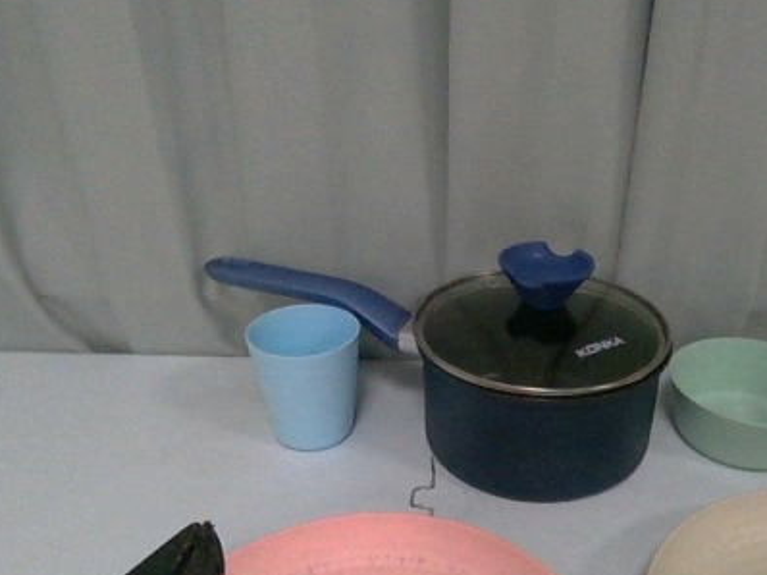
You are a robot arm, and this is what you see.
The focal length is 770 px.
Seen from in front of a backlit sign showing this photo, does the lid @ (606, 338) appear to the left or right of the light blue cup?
right

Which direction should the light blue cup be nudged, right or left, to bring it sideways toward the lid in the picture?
right

